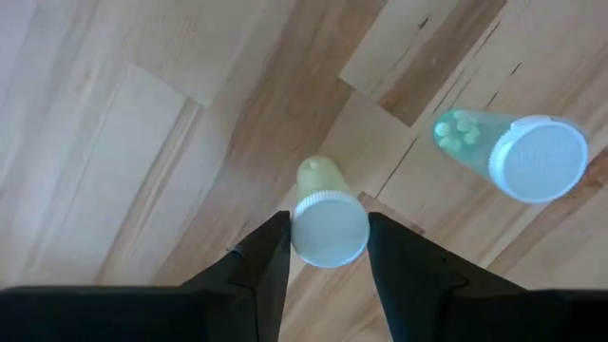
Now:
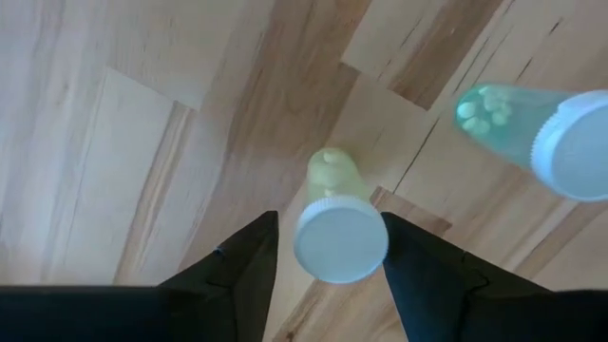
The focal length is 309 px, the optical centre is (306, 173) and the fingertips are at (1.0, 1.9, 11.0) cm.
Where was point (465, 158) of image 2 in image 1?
[440, 172]
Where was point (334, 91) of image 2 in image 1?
[331, 103]
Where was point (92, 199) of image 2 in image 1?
[94, 185]
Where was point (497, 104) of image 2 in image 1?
[468, 126]
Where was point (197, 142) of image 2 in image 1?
[202, 137]
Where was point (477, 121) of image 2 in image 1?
[451, 139]
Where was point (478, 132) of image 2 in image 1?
[451, 148]
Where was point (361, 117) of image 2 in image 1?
[352, 128]
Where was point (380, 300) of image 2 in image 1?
[357, 298]
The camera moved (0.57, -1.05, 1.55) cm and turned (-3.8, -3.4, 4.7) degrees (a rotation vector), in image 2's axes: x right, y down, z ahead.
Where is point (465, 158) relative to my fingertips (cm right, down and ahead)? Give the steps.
Match in image 1: (440, 172)
Lens distortion: small
With the camera's turn undone = (440, 172) rotated by (3.8, 3.4, -4.7) degrees = (462, 139)
Disparity in y = 139 − 158 = -19 px
Pixels from centre = 139 − 173 = -34 px
Depth = (focal length × move down − pixels from centre × move ahead) ÷ disparity = (309 × (-1.05) − (-34) × 1.55) ÷ (-19) = (-324.45 − (-52.7)) ÷ (-19) = -271.75 ÷ (-19) = 14.3 cm
Right of the camera = (x − centre x) × depth ÷ focal length = (465 − 306) × 14.3 ÷ 309 = 7.4 cm
Down from the camera = (y − centre y) × depth ÷ focal length = (158 − 173) × 14.3 ÷ 309 = -0.7 cm
Offset = (right, down, depth) − fingertips = (7.4, -0.7, 14.3) − (1.0, 1.9, 11.0) = (6.4, -2.6, 3.3) cm
Would closing now pinch that exact spot? no
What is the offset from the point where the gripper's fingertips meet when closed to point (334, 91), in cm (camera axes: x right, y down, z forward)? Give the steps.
Match in image 1: (331, 103)
Lens distortion: small
With the camera's turn undone = (331, 103) rotated by (3.8, 3.4, -4.7) degrees = (343, 78)
Disparity in y = 78 − 91 = -13 px
Pixels from centre = 78 − 173 = -95 px
Depth = (focal length × move down − pixels from centre × move ahead) ÷ disparity = (309 × (-1.05) − (-95) × 1.55) ÷ (-13) = (-324.45 − (-147.25)) ÷ (-13) = -177.2 ÷ (-13) = 13.6 cm
Right of the camera = (x − centre x) × depth ÷ focal length = (334 − 306) × 13.6 ÷ 309 = 1.2 cm
Down from the camera = (y − centre y) × depth ÷ focal length = (91 − 173) × 13.6 ÷ 309 = -3.6 cm
Offset = (right, down, depth) − fingertips = (1.2, -3.6, 13.6) − (1.0, 1.9, 11.0) = (0.2, -5.5, 2.6) cm
Would closing now pinch that exact spot? no
